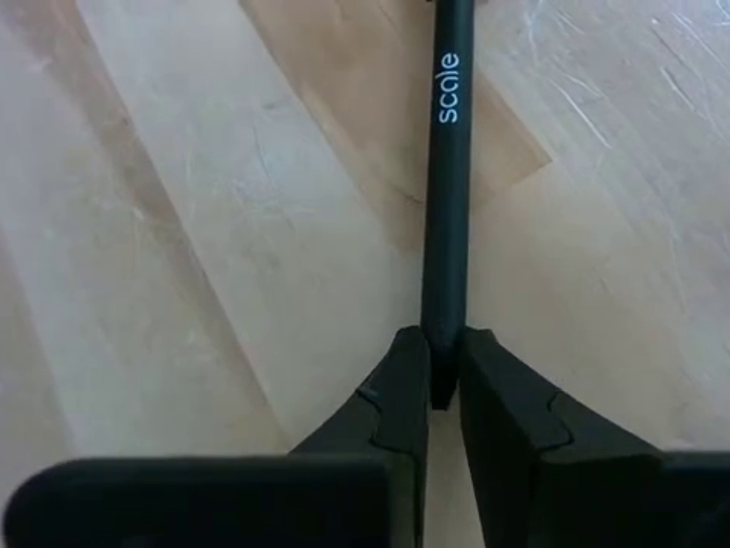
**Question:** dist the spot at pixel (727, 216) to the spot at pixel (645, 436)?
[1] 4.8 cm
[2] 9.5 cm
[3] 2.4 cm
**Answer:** [1]

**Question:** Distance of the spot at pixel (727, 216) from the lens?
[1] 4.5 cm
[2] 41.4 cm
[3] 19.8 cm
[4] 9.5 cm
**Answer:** [4]

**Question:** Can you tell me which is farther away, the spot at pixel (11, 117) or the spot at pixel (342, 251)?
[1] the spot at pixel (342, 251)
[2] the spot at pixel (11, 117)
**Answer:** [2]

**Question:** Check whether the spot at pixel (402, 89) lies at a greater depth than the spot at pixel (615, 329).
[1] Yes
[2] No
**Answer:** [1]

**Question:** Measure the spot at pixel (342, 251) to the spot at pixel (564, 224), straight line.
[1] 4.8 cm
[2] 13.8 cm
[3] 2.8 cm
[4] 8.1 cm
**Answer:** [1]

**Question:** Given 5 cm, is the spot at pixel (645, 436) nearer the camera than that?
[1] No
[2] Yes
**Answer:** [1]

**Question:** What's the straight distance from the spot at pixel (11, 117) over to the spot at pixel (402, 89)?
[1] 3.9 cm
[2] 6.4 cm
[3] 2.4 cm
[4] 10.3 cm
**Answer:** [4]

